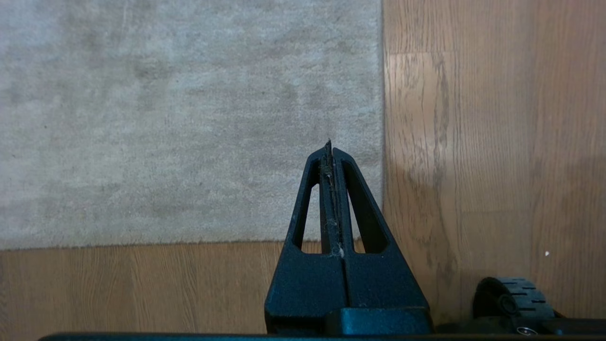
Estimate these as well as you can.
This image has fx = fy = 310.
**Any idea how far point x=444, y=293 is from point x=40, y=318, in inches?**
32.6 inches

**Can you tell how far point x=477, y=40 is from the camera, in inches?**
22.0 inches

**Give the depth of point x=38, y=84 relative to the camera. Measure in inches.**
22.7 inches

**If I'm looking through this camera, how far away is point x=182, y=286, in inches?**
23.9 inches

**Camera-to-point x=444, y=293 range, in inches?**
23.3 inches

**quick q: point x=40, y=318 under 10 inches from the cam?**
no

